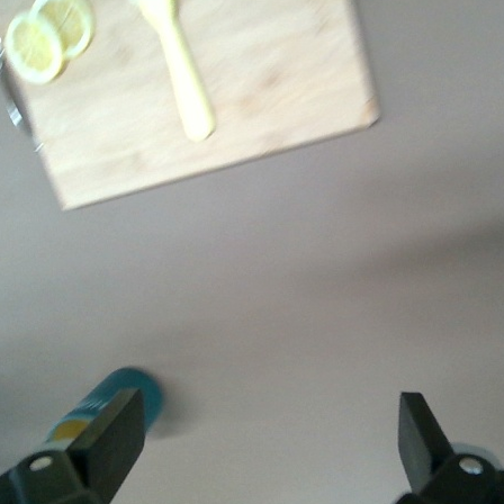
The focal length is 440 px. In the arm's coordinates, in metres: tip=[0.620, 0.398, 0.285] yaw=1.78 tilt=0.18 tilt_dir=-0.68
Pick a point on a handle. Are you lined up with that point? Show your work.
Handle: at (192, 99)
Going straight down, the gripper lands at: (331, 235)
Error right in the image ≈ -0.131 m
Error up in the image ≈ 0.133 m
Image right, in the arm's axes = (cos(yaw), sin(yaw)) = (cos(1.78), sin(1.78)) = (-0.208, 0.978)
Image up, in the arm's axes = (-sin(yaw), cos(yaw)) = (-0.978, -0.208)
Move = error right × image right + error up × image up = -0.131 × (-0.208, 0.978) + 0.133 × (-0.978, -0.208) = (-0.103, -0.156) m
Goal = tip + move = (0.620, 0.398) + (-0.103, -0.156) = (0.517, 0.242) m
Length of the move = √((-0.103)² + (-0.156)²) = 0.187 m
Lined up (within 0.02 m)? 0.187 ≥ 0.02, so no
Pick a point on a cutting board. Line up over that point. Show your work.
Cutting board: at (272, 34)
Going straight down, the gripper lands at: (331, 235)
Error right in the image ≈ -0.053 m
Error up in the image ≈ 0.188 m
Image right, in the arm's axes = (cos(yaw), sin(yaw)) = (cos(1.78), sin(1.78)) = (-0.208, 0.978)
Image up, in the arm's axes = (-sin(yaw), cos(yaw)) = (-0.978, -0.208)
Move = error right × image right + error up × image up = -0.053 × (-0.208, 0.978) + 0.188 × (-0.978, -0.208) = (-0.173, -0.091) m
Goal = tip + move = (0.620, 0.398) + (-0.173, -0.091) = (0.447, 0.307) m
Length of the move = √((-0.173)² + (-0.091)²) = 0.195 m
Lined up to begin with (within 0.02 m)? 0.195 ≥ 0.02, so no
